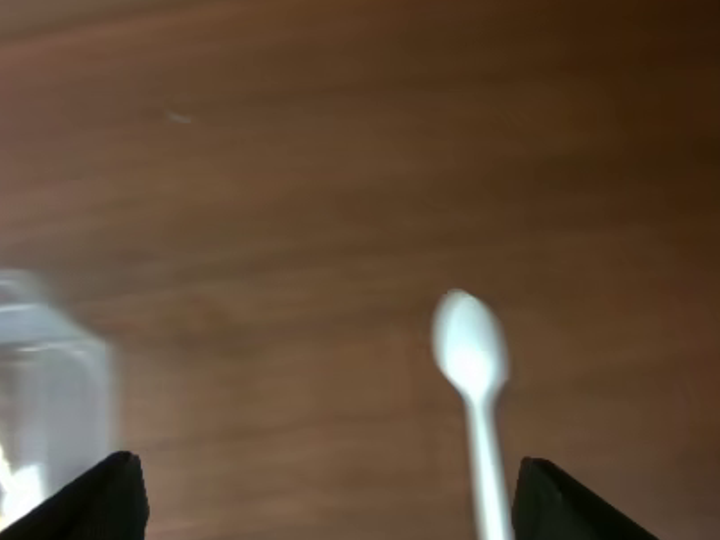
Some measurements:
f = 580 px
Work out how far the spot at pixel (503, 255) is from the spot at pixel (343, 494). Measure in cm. 17.5 centimetres
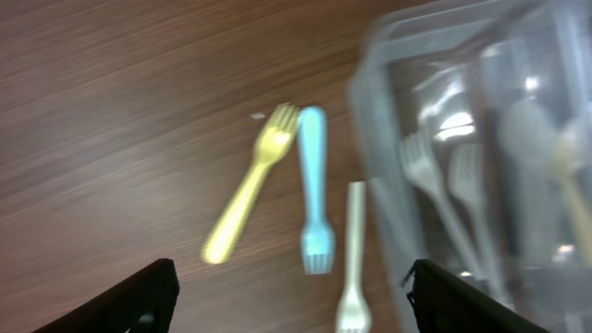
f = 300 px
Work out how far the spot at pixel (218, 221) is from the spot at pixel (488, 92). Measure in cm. 28.8 centimetres
